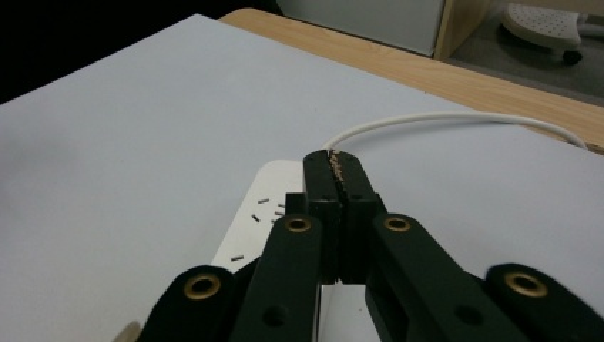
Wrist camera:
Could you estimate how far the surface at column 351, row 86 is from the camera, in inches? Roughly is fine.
13 in.
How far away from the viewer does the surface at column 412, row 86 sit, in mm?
361 mm.
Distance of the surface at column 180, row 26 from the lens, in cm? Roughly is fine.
51 cm.
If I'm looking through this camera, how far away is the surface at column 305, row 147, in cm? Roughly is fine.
28 cm.
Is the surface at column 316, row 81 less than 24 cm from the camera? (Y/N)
N.
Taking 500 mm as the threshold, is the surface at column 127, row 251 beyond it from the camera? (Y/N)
N.
